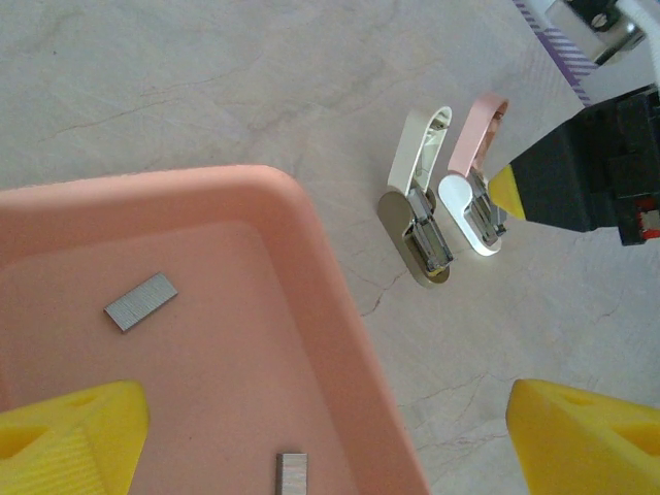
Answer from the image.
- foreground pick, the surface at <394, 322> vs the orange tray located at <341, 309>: the orange tray located at <341, 309>
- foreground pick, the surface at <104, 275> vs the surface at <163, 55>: the surface at <104, 275>
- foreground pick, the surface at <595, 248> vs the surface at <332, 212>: the surface at <332, 212>
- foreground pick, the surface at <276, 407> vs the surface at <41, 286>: the surface at <41, 286>
